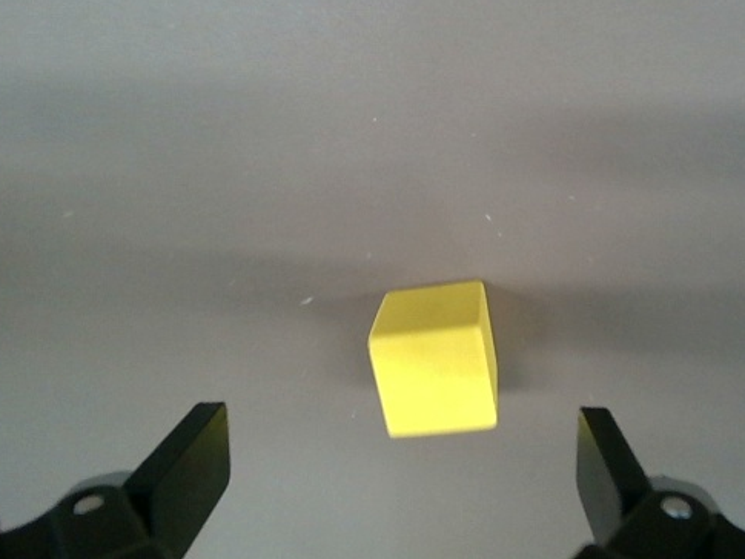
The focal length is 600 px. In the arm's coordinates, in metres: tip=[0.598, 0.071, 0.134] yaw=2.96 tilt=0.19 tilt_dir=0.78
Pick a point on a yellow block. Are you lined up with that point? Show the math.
Yellow block: at (432, 349)
Where the gripper would land: (451, 257)
Gap right in the picture ≈ -0.004 m
Gap up in the picture ≈ -0.023 m
Picture right, in the arm's axes = (cos(yaw), sin(yaw)) = (cos(2.96), sin(2.96)) = (-0.984, 0.181)
Picture up, in the arm's axes = (-sin(yaw), cos(yaw)) = (-0.181, -0.984)
Move = gap right × picture right + gap up × picture up = -0.004 × (-0.984, 0.181) + (-0.023) × (-0.181, -0.984) = (0.008, 0.022) m
New position = tip + move = (0.598, 0.071) + (0.008, 0.022) = (0.606, 0.093) m
Distance to move = √(0.008² + 0.022²) = 0.023 m
Lined up (within 0.02 m)? 0.023 ≥ 0.02, so no
